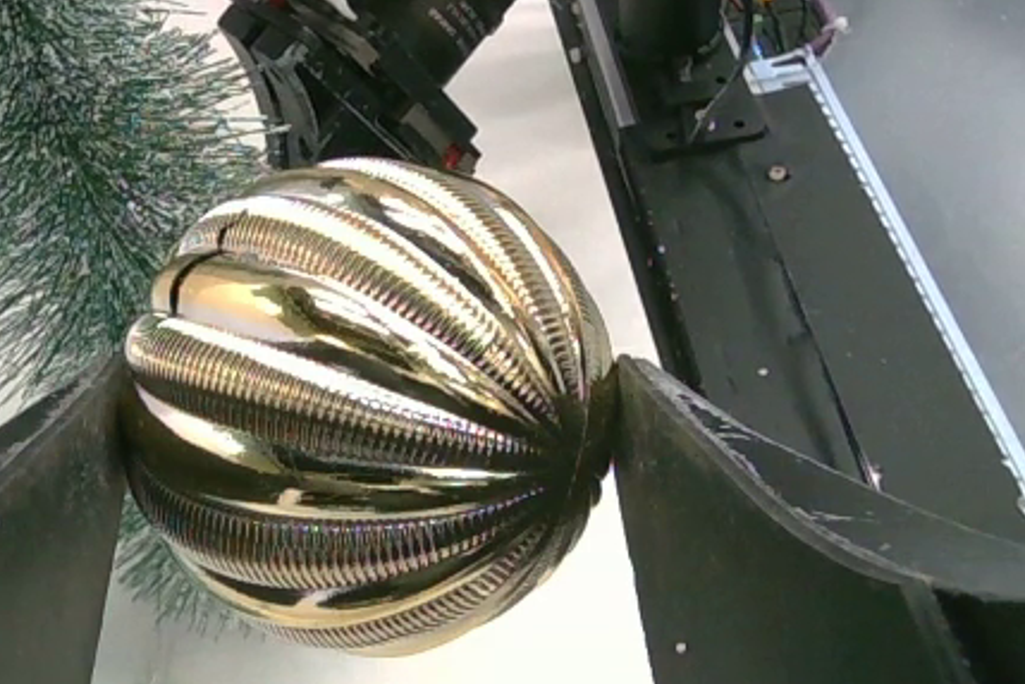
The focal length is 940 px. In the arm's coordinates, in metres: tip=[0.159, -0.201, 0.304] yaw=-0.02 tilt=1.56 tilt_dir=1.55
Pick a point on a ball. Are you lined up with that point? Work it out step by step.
Ball: pixel (357, 338)
Where the gripper would land if lowered vertically: (376, 383)
Error right in the picture: about 0.004 m
Error up in the picture: about -0.010 m (as if seen from straight overhead; perspective puts the point's pixel above the landing spot)
Picture right, in the arm's axes = (cos(yaw), sin(yaw)) = (cos(-0.02), sin(-0.02)) = (1.000, -0.020)
Picture up, in the arm's axes = (-sin(yaw), cos(yaw)) = (0.020, 1.000)
Move = error right * picture right + error up * picture up = 0.004 * (1.000, -0.020) + (-0.010) * (0.020, 1.000) = (0.004, -0.010) m
New position = tip + move = (0.159, -0.201) + (0.004, -0.010) = (0.163, -0.211) m
Length of the move = sqrt(0.004^2 + (-0.010)^2) = 0.011 m
Lined up (within 0.02 m)? 0.011 < 0.02, so yes
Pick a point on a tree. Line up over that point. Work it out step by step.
Tree: pixel (22, 51)
Where the gripper would land if lowered vertically: (376, 383)
Error right in the picture: about -0.090 m
Error up in the picture: about 0.109 m
Picture right, in the arm's axes = (cos(yaw), sin(yaw)) = (cos(-0.02), sin(-0.02)) = (1.000, -0.020)
Picture up, in the arm's axes = (-sin(yaw), cos(yaw)) = (0.020, 1.000)
Move = error right * picture right + error up * picture up = -0.090 * (1.000, -0.020) + 0.109 * (0.020, 1.000) = (-0.088, 0.111) m
New position = tip + move = (0.159, -0.201) + (-0.088, 0.111) = (0.071, -0.090) m
Length of the move = sqrt((-0.088)^2 + 0.111^2) = 0.142 m
Lined up before moving (within 0.02 m)? 0.142 >= 0.02, so no
